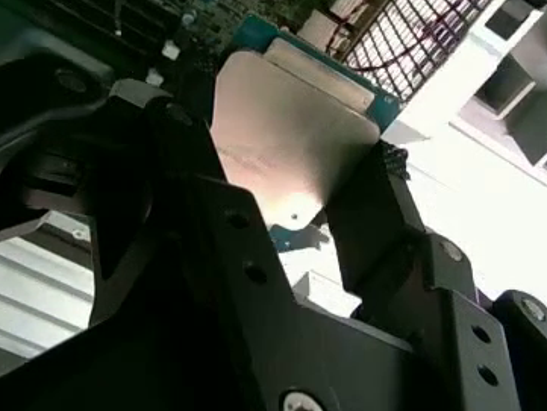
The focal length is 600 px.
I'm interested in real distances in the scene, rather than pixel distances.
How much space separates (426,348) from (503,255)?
0.405 metres

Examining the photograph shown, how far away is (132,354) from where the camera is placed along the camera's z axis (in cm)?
7.0

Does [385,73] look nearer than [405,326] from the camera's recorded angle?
No

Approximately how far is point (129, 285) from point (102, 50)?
0.276 m

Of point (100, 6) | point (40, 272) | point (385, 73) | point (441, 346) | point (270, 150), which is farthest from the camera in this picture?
point (40, 272)

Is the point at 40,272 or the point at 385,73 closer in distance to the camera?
the point at 385,73

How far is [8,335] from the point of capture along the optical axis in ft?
1.685

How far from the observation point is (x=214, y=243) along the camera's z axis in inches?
3.13

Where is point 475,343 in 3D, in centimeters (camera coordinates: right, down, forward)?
(3.0, 2.0, 9.2)

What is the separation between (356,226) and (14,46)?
0.253 m

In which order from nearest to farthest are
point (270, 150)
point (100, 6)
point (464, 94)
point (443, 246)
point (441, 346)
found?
point (441, 346) < point (443, 246) < point (270, 150) < point (464, 94) < point (100, 6)

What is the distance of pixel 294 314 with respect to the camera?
7.6 centimetres

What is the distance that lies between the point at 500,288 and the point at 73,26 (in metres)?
0.374

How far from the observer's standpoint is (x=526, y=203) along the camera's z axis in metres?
0.442

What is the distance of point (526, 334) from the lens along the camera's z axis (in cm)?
10.8

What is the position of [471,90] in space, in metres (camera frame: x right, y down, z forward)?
(0.065, -0.038, 0.198)

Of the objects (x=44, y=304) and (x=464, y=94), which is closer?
(x=464, y=94)

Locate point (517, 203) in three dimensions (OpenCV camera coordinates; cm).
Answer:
(17.5, -0.2, 44.2)

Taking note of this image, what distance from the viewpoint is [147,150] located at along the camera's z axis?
10.1 centimetres

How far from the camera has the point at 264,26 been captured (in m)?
0.130

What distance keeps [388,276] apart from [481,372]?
4.0cm

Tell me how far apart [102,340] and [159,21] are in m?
0.286

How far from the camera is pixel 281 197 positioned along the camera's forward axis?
15.4 cm
